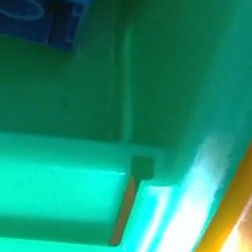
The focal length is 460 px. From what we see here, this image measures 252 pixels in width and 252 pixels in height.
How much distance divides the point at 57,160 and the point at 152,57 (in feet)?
0.105

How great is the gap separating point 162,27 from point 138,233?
39mm

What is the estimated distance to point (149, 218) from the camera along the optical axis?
0.262 feet

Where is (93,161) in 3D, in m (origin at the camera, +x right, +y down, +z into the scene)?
(-0.005, 0.006, 0.075)

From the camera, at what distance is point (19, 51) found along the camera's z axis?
117mm

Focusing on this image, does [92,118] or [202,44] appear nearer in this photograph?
[202,44]

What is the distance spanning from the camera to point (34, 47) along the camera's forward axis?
11.8cm

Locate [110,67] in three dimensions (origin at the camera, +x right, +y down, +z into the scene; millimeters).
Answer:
(-4, -16, 122)

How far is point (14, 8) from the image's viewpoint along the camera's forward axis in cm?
10.4

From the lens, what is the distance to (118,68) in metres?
0.119

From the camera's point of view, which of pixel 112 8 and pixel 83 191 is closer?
pixel 83 191

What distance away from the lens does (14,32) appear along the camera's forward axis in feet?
0.370

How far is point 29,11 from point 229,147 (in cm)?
5.9

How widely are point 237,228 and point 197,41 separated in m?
0.034

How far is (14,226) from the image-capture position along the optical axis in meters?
0.082

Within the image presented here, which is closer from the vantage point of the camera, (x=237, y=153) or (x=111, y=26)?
(x=237, y=153)

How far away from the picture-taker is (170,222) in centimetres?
8.1

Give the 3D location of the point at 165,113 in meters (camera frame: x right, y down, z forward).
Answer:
(0.007, -0.002, 0.081)

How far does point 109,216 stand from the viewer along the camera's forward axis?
8.2 cm

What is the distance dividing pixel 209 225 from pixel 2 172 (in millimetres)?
38

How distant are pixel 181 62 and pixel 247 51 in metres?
0.017
